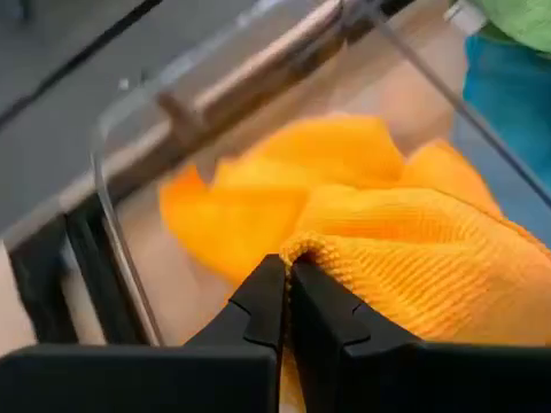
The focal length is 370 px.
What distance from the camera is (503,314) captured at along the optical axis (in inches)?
4.04

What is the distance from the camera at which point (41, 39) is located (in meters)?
1.76

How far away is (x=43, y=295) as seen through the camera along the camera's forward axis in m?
0.27

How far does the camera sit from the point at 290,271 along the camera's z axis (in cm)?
9.3

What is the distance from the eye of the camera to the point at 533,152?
0.22m

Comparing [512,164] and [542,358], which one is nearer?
[542,358]

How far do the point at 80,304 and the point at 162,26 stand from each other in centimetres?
157.3

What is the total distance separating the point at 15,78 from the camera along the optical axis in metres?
1.75

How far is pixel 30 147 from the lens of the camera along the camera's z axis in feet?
5.23

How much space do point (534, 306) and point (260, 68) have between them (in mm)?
240

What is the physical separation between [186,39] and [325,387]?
165.2 cm

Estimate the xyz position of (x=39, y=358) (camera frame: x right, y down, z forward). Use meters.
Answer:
(-0.022, 0.014, 0.032)

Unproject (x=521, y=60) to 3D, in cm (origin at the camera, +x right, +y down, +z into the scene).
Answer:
(14.6, -8.7, 22.9)

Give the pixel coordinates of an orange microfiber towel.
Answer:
(424, 252)

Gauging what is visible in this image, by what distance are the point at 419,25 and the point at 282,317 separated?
271mm

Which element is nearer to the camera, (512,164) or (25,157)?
(512,164)

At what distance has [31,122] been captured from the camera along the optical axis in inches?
64.45

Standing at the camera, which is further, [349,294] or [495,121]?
[495,121]
